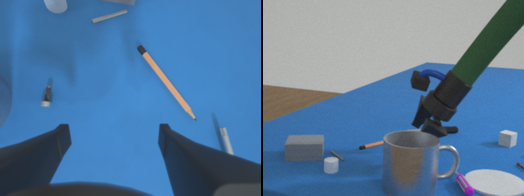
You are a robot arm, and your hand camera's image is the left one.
range to the pencil near x=166, y=81 (centimeters) = 16.5
range to the bolt near x=46, y=98 (centimeters) = 12.7
range to pixel x=6, y=78 (centimeters) = 12.8
range to pixel x=73, y=161 (centimeters) = 12.5
range to pixel x=73, y=67 (centimeters) = 14.7
range to pixel x=8, y=87 (centimeters) = 12.4
foreground pick, pixel x=196, y=117 vs pixel x=0, y=69 = pixel x=0, y=69
distance from pixel x=196, y=117 to the bolt near x=46, y=98 (centimeters) = 18.4
